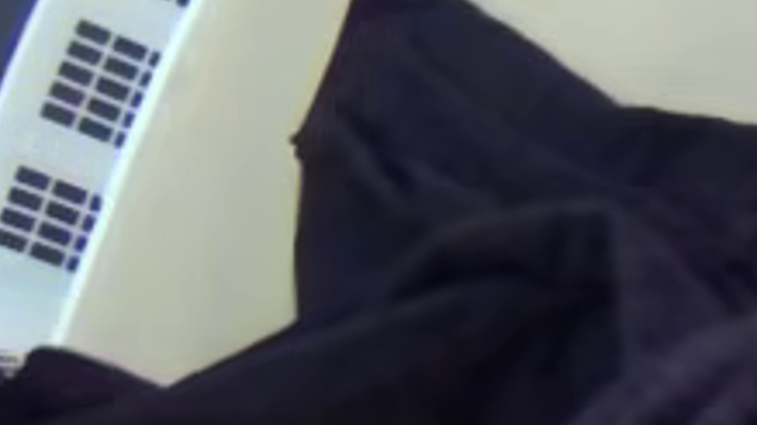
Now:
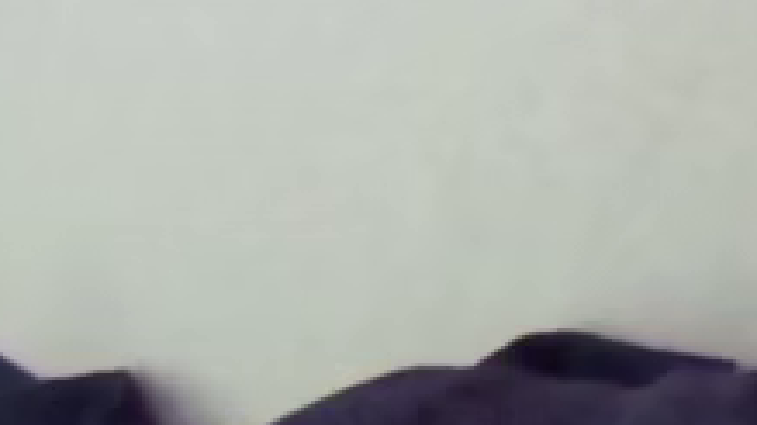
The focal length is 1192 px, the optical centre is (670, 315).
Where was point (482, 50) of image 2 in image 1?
out of view
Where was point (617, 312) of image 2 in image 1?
out of view
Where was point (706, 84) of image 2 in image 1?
out of view
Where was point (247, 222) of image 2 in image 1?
out of view
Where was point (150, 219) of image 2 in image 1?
out of view
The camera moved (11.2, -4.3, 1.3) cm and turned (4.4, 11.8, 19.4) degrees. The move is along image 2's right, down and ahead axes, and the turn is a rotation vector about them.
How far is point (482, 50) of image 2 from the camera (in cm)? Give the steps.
In image 1: out of view, so can't triangulate
Depth ≈ 28.9 cm
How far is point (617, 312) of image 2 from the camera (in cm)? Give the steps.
In image 1: out of view, so can't triangulate
Depth ≈ 25.6 cm
